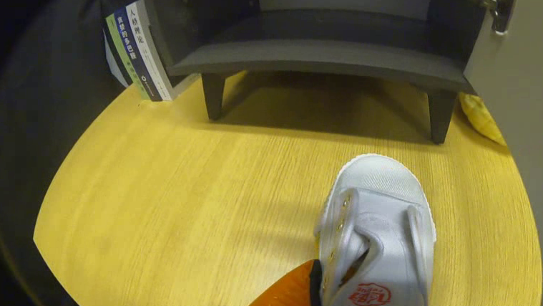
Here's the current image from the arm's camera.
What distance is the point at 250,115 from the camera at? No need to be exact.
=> About 0.36 m.
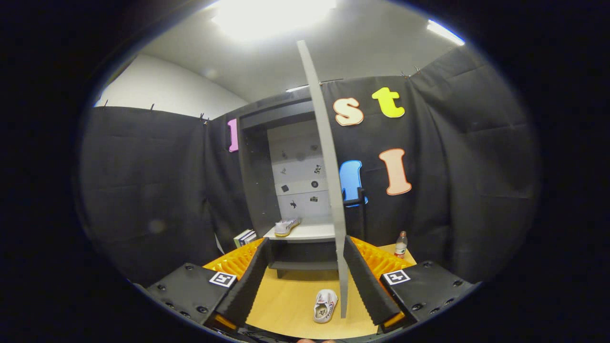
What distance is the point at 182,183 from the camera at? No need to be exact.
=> About 0.77 m.
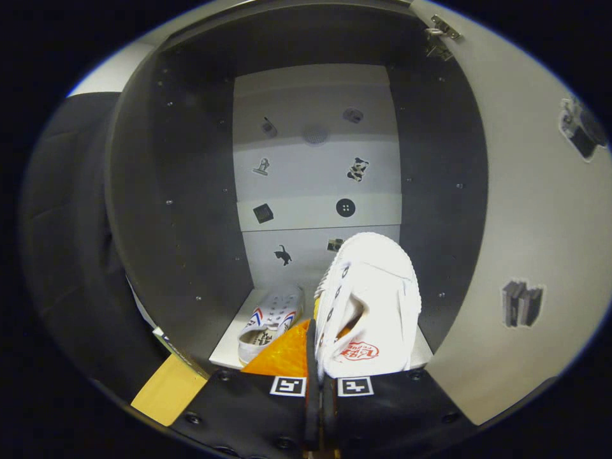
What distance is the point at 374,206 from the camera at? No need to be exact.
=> About 0.40 m.
